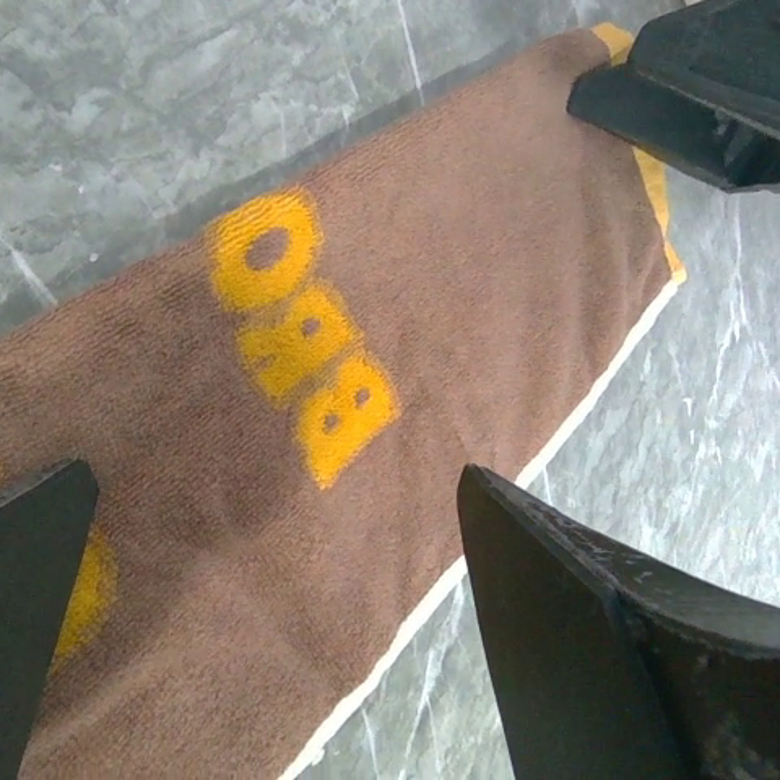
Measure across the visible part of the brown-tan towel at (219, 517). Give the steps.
Physical span ≈ 12.1 cm
Edge pixels: (100, 288), (323, 717)
Span in the image = √((323 − 100)² + (717 − 288)²) = 483 px
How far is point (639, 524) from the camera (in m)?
0.306
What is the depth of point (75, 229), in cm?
15.8
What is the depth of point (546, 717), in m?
0.098
